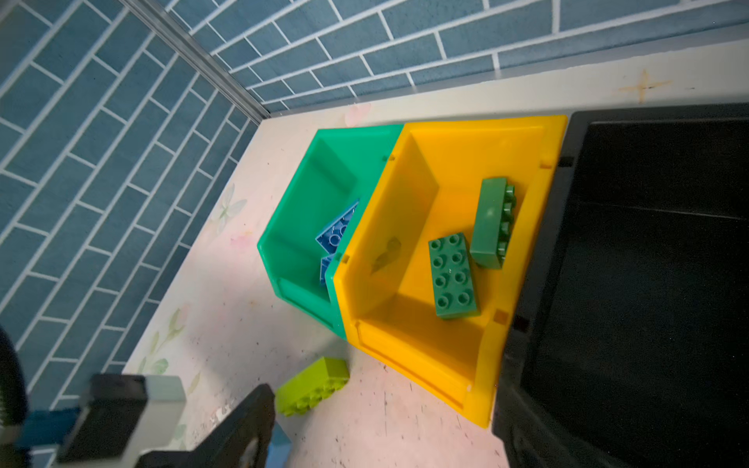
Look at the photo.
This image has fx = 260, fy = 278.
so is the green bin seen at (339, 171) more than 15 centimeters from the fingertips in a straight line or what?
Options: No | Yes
Yes
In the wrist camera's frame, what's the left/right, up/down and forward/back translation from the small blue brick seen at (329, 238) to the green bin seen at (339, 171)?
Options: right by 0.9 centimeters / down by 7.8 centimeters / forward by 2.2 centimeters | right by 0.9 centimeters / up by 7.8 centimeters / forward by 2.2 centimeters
right by 0.9 centimeters / up by 7.8 centimeters / forward by 2.2 centimeters
